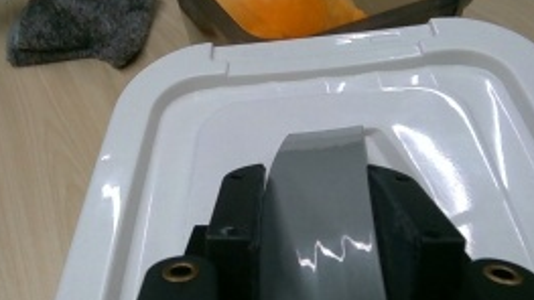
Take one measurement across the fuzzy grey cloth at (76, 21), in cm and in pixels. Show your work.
Physical size ≈ 13.3 cm
Endpoints: (15, 21), (151, 21)
Size in the image = 151 - 15 = 136 px
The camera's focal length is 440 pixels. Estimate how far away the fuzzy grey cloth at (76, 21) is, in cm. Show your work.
Depth = focal length × physical size / size in the image = 440 × 13.3 / 136 = 43.0 cm
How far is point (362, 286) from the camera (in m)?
0.074
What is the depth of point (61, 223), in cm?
32.0
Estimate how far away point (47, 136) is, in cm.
38.4
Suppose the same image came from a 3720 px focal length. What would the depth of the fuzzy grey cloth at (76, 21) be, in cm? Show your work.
Depth = focal length × physical size / size in the image = 3720 × 13.3 / 136 = 363.8 cm
